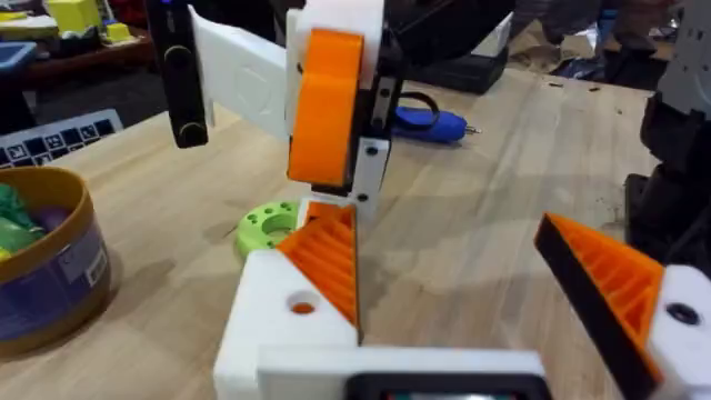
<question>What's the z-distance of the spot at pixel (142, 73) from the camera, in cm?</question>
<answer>355.9 cm</answer>
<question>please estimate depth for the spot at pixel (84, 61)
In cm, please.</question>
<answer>128.6 cm</answer>
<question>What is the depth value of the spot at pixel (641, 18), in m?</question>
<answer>1.661 m</answer>
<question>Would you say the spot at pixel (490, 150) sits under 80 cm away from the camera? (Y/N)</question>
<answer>Y</answer>
